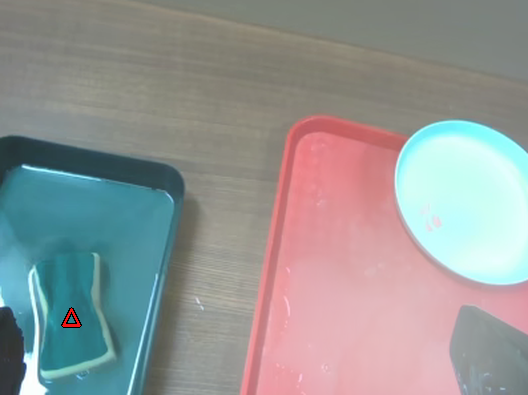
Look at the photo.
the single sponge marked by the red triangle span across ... 5.1 cm.
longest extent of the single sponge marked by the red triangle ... 9.4 cm.
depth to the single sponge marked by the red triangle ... 33.6 cm.
